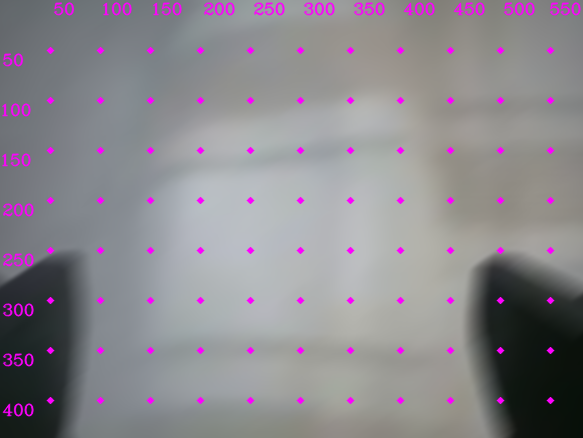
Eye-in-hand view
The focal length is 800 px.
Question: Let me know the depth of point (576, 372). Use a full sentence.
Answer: Point (576, 372) sits 0.086 meters from the camera.

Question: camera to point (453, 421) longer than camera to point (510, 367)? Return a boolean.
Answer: True

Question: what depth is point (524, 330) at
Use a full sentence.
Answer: The picture puts point (524, 330) at a depth of 0.096 meters.

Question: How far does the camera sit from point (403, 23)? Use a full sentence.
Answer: From the lens, point (403, 23) is about 0.212 meters away.

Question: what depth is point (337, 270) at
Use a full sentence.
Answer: The distance between the lens and point (337, 270) is 0.199 meters.

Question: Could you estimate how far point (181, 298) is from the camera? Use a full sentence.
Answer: The camera depth at point (181, 298) is 0.201 meters.

